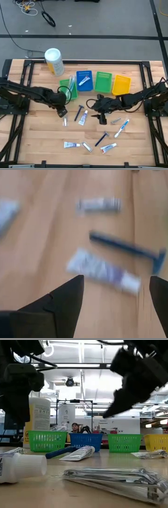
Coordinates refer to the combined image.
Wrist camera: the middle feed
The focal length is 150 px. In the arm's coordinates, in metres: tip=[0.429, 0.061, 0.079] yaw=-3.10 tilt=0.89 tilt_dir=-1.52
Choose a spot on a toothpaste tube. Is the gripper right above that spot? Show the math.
Toothpaste tube: at (102, 271)
Where the gripper would land: (114, 307)
Gap right in the image ≈ -0.014 m
Gap up in the image ≈ 0.042 m
Image right, in the arm's axes = (cos(yaw), sin(yaw)) = (cos(-3.10), sin(-3.10)) = (-0.999, -0.042)
Image up, in the arm's axes = (-sin(yaw), cos(yaw)) = (0.042, -0.999)
Move = gap right * image right + gap up * image up = -0.014 * (-0.999, -0.042) + 0.042 * (0.042, -0.999) = (0.016, -0.041) m
Target = tip + move = (0.429, 0.061) + (0.016, -0.041) = (0.445, 0.020) m
Distance to move = sqrt(0.016^2 + (-0.041)^2) = 0.044 m
Lined up (within 0.02 m)? 0.044 >= 0.02, so no
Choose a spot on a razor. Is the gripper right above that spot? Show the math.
Razor: at (128, 248)
Where the gripper would land: (114, 307)
Gap right in the image ≈ 0.020 m
Gap up in the image ≈ 0.077 m
Image right, in the arm's axes = (cos(yaw), sin(yaw)) = (cos(-3.10), sin(-3.10)) = (-0.999, -0.042)
Image up, in the arm's axes = (-sin(yaw), cos(yaw)) = (0.042, -0.999)
Move = gap right * image right + gap up * image up = 0.020 * (-0.999, -0.042) + 0.077 * (0.042, -0.999) = (-0.017, -0.078) m
Target = tip + move = (0.429, 0.061) + (-0.017, -0.078) = (0.412, -0.017) m
Distance to move = sqrt((-0.017)^2 + (-0.078)^2) = 0.080 m
Lined up (within 0.02 m)? 0.080 >= 0.02, so no
